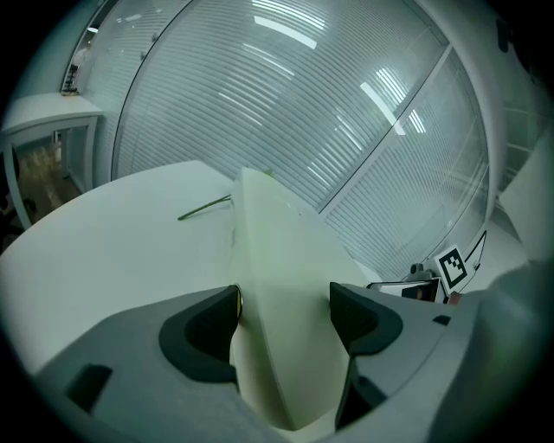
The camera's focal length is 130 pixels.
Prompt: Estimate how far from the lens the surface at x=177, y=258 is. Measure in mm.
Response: About 147 millimetres.

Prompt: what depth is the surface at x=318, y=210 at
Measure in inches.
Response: Close to 21.2 inches.

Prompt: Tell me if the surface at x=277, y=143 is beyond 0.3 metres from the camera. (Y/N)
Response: Y

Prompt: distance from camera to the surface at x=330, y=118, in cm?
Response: Close to 37.6 centimetres.

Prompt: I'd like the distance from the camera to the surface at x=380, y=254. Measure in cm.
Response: 64.8 centimetres or so.

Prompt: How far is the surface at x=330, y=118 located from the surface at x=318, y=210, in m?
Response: I'd say 0.359 metres.

